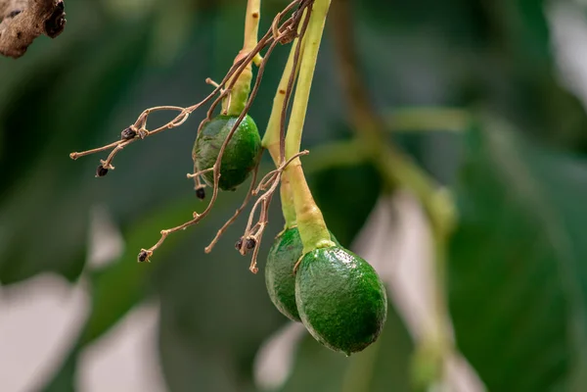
what's the real distance the green avocado at (340,299) to the brown twig at (263,215) 5.2 cm
the green avocado at (340,299) how wide 3.4 cm
What's the depth of the thick stem at (276,131) in this frame? 52.6 cm
What's the span of the brown twig at (263,215) along its longest direction? 5.3 cm
